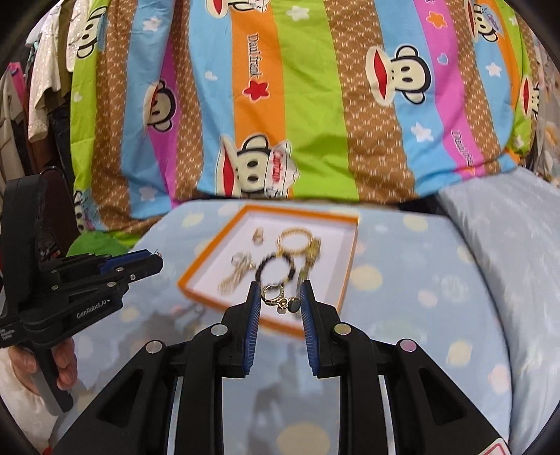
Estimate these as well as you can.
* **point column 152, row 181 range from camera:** 57.7 centimeters
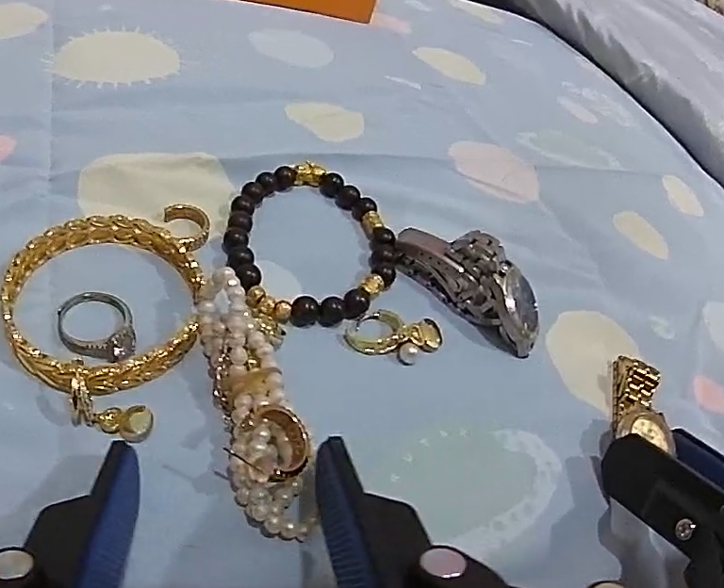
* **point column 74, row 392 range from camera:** 12.4 centimeters
